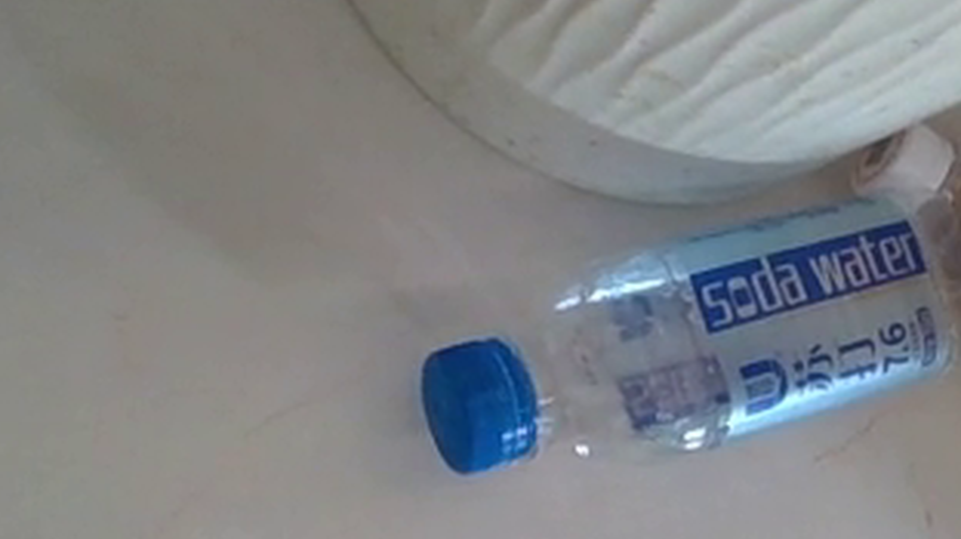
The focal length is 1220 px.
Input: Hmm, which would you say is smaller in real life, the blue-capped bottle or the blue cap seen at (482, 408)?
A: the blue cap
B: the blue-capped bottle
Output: A
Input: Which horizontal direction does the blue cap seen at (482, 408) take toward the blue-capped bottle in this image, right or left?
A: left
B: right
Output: B
